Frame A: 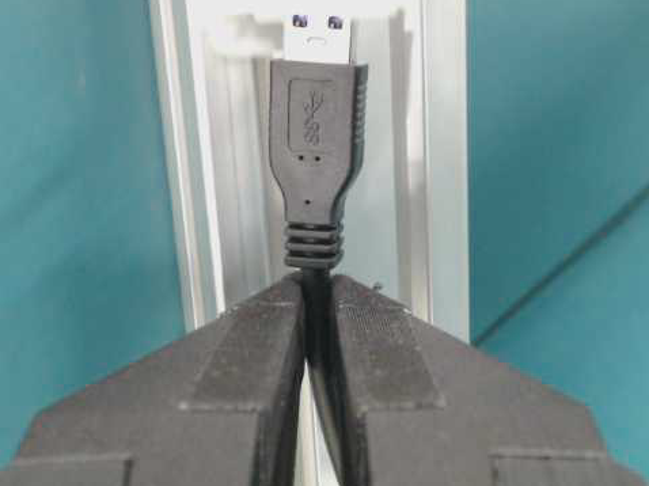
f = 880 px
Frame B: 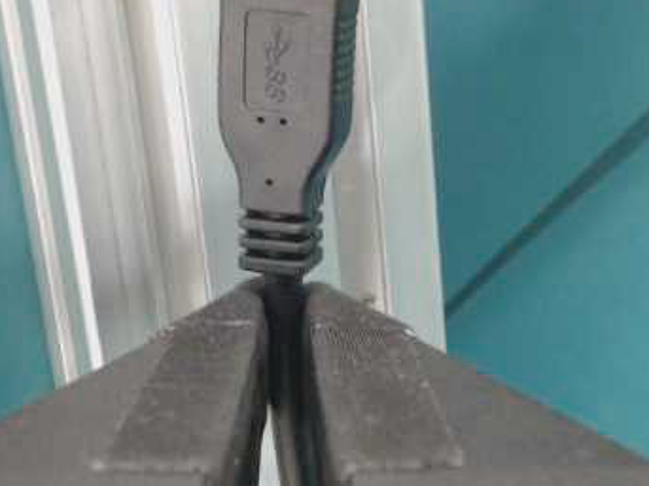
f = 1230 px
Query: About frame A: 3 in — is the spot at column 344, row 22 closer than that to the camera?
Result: no
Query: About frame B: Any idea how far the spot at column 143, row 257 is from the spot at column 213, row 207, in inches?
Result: ~0.5 in
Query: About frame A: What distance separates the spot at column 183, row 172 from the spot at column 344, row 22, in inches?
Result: ~2.1 in
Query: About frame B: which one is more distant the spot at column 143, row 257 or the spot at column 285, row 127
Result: the spot at column 143, row 257
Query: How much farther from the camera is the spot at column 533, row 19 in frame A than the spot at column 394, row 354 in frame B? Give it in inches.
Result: 4.1 in
